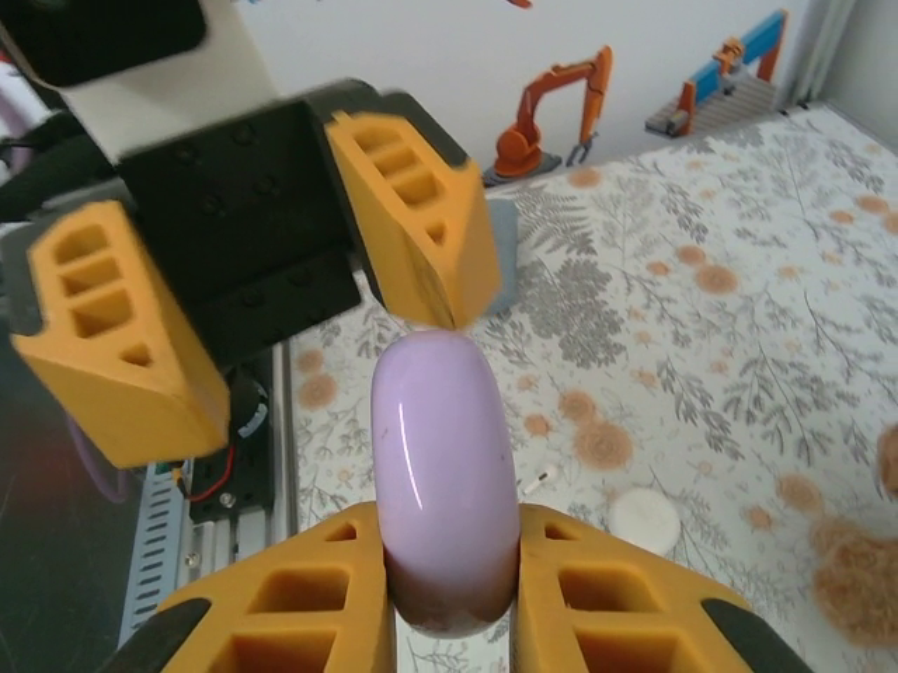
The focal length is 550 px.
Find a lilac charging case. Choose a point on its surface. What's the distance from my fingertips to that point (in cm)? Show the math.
Where the fingertips would meet: pixel (453, 536), depth ~ 9.4 cm
Lilac charging case: pixel (438, 464), depth ~ 7.3 cm
Ahead = object depth - fingertip depth = 7.3 - 9.4 = -2.1 cm
Right of the fingertips ~ -0.2 cm
Down from the fingertips ~ -1.7 cm
Distance = sqrt(ahead**2 + right**2 + down**2) = sqrt((-2.1)**2 + (-0.2)**2 + (-1.7)**2) = 2.7 cm
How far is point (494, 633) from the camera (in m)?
0.375
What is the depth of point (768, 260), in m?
0.551
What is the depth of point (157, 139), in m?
0.154
